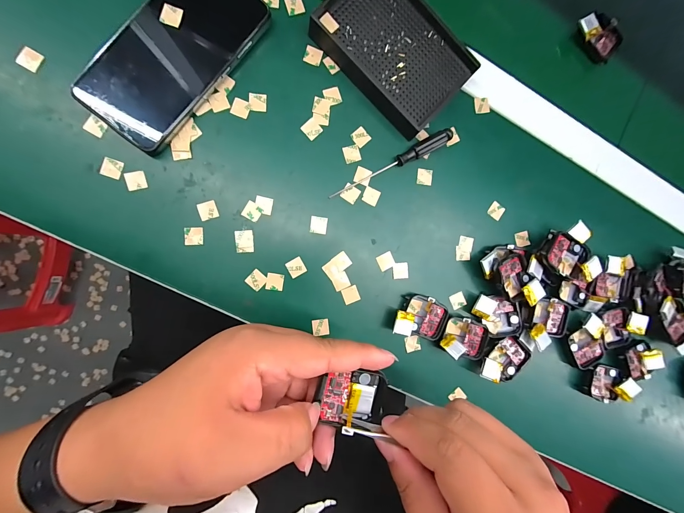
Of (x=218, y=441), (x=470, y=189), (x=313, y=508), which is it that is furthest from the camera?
(x=470, y=189)

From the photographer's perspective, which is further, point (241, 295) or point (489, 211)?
point (489, 211)

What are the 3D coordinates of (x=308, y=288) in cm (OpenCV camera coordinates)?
(-3.2, 3.0, 27.6)

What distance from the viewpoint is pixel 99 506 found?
139 millimetres

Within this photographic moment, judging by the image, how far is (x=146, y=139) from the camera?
9.52 inches

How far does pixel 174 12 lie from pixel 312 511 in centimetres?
38.4

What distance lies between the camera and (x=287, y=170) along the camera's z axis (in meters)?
0.270

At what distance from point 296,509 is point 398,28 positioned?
1.266ft

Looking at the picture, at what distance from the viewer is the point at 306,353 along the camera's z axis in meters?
0.157

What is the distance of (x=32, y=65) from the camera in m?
0.237

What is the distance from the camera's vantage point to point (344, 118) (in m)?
0.278

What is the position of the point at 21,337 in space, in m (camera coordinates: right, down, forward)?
(-0.931, 0.234, 0.849)

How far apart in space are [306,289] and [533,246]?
0.240m

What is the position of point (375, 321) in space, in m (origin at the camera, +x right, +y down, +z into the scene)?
(0.034, 0.064, 0.289)

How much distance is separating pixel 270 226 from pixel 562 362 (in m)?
0.346

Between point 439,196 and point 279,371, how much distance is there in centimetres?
22.9

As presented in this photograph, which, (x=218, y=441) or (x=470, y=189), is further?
(x=470, y=189)

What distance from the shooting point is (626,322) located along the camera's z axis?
12.55 inches

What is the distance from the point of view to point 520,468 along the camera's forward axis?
146 mm

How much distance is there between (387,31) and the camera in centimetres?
26.8

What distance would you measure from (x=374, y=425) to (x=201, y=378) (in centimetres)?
10.6

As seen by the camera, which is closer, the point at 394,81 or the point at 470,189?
the point at 394,81

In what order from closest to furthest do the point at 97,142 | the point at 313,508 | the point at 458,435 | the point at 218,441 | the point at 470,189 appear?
the point at 218,441 → the point at 458,435 → the point at 313,508 → the point at 97,142 → the point at 470,189
